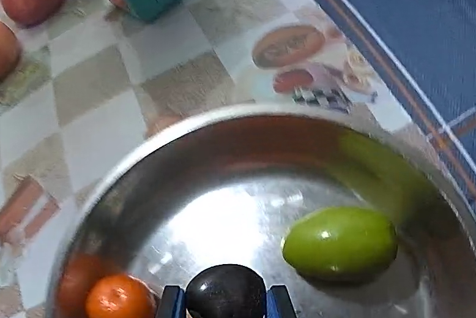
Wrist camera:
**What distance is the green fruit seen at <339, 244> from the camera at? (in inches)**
Somewhere near 6.6 in.

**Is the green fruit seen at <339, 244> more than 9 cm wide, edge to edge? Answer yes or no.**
no

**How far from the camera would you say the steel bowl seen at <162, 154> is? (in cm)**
That's 21.1 cm.

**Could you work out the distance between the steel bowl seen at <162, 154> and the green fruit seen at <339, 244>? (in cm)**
Roughly 10.9 cm.

